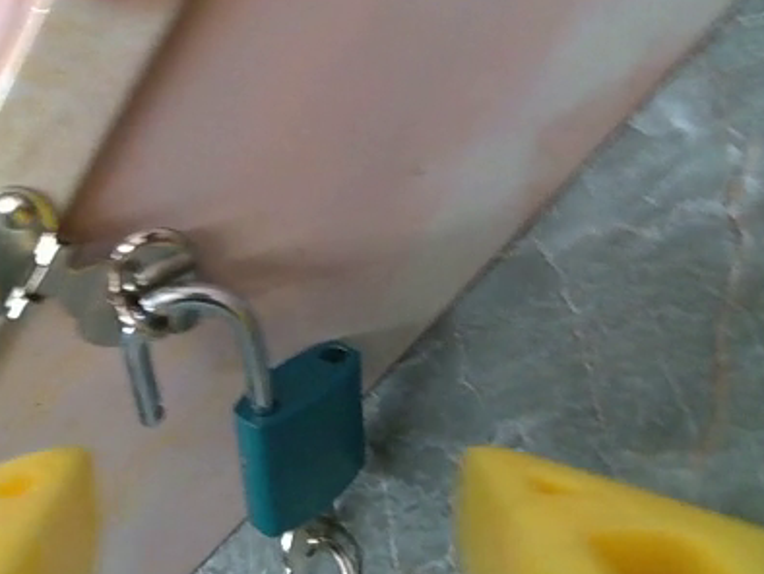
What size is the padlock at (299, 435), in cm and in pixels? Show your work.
Physical size ≈ 2.8 cm
Edge pixels: (295, 355), (304, 522)
Size in the image = sqrt((304 - 295)^2 + (522 - 355)^2) = 167 px
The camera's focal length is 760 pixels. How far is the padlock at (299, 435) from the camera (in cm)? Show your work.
Distance = focal length * physical size / size in the image = 760 * 2.8 / 167 = 12.7 cm
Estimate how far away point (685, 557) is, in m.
0.070
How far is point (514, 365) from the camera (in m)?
0.120
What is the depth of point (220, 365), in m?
0.131
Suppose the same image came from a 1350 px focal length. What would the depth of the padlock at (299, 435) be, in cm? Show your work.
Distance = focal length * physical size / size in the image = 1350 * 2.8 / 167 = 22.6 cm
